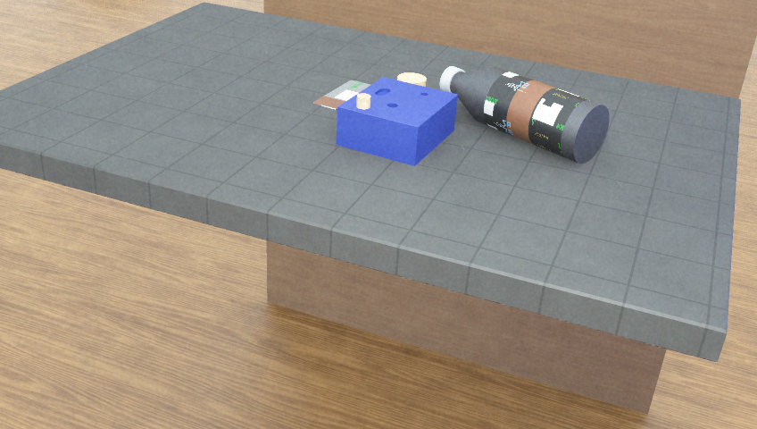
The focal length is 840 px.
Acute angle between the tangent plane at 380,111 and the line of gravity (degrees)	90
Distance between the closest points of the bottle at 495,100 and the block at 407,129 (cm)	1.7
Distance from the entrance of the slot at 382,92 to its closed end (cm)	0.3
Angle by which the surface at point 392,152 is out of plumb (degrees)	0
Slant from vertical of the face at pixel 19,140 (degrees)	89
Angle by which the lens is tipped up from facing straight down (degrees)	60
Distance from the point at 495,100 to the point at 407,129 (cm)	11.6
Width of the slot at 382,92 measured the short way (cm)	1.1
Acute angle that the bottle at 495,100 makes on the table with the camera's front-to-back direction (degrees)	47
